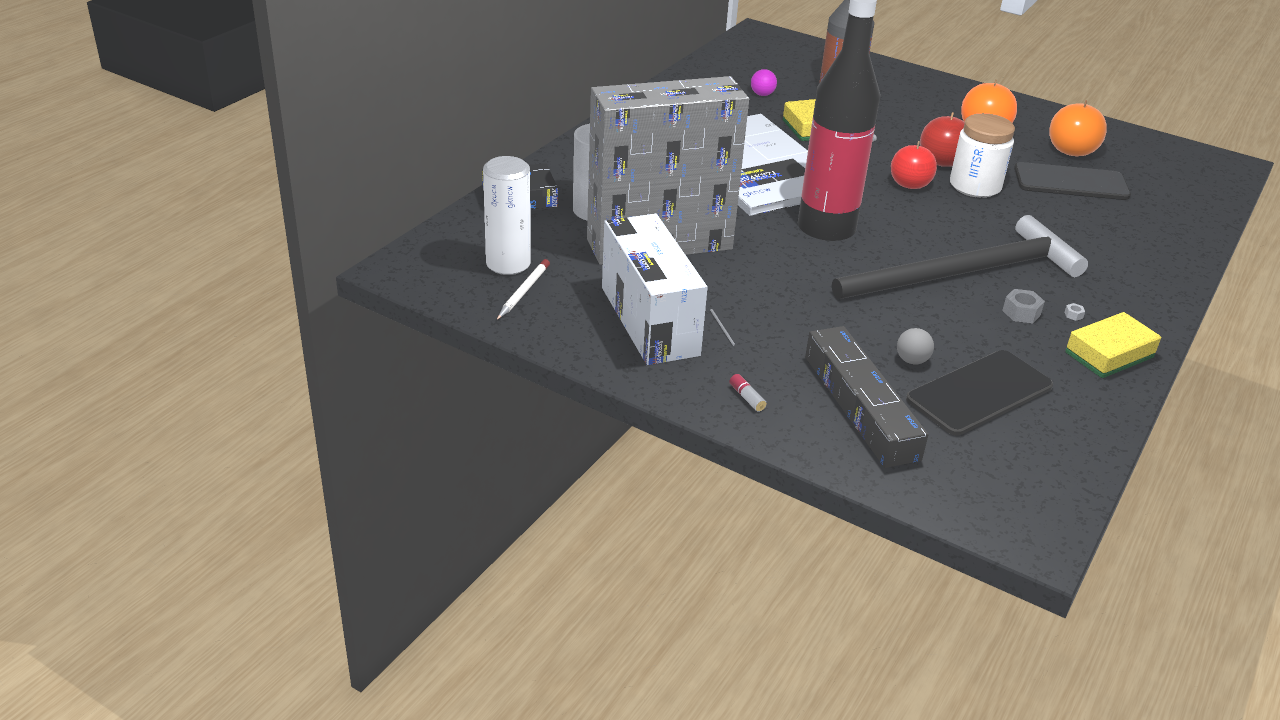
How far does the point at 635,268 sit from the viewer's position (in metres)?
1.316

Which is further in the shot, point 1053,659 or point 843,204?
point 1053,659

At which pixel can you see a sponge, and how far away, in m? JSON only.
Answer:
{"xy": [1113, 344], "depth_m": 1.355}

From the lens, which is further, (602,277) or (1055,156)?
(1055,156)

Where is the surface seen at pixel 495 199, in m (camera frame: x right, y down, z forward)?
(-0.164, -0.182, 1.397)

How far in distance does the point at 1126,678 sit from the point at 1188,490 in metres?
0.538

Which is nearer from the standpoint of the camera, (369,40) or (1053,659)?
(369,40)

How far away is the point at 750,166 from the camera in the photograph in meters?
1.682

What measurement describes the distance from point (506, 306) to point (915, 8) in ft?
11.256

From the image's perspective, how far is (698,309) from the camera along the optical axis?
4.297ft

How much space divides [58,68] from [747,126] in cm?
271.9

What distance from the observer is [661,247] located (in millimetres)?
1352

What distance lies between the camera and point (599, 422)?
2333 mm

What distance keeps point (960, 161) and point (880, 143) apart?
0.162 meters

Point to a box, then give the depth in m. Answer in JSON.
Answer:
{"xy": [668, 159], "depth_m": 1.427}

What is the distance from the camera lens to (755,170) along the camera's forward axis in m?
1.674

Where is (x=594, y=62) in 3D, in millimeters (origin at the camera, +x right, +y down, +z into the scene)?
(-68, -447, 1851)

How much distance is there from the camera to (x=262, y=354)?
8.544ft

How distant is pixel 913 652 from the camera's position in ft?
6.711
